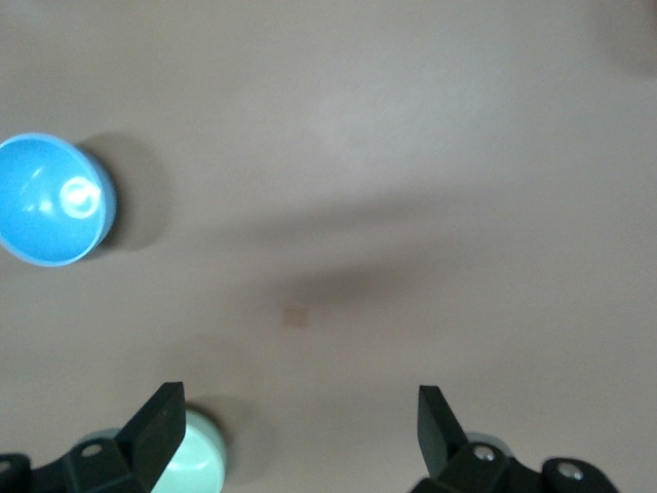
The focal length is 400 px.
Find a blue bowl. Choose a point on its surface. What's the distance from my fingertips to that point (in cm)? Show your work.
Where the fingertips would meet: at (304, 392), depth ≈ 16.4 cm
Blue bowl: at (58, 195), depth ≈ 44.9 cm
Ahead = object depth - fingertip depth = 44.9 - 16.4 = 28.5 cm
Right of the fingertips ≈ -30.1 cm
Down from the fingertips ≈ -12.0 cm
Straight-line distance = √(ahead² + right² + down²) = √(28.5² + (-30.1)² + (-12.0)²) = 43.2 cm
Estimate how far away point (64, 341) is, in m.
0.501
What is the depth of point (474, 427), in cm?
47.8
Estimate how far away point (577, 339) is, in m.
0.444
